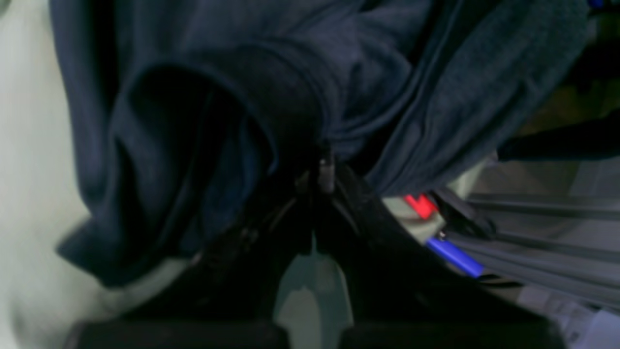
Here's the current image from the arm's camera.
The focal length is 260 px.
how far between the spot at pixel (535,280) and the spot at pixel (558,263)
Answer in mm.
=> 25 millimetres
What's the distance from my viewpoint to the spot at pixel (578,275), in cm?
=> 17.7 centimetres
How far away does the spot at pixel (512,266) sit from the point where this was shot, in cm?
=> 21.5 centimetres
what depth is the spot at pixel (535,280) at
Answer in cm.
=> 20.4 centimetres
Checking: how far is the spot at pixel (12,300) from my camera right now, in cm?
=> 9.0 centimetres
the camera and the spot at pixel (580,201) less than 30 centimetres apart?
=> yes
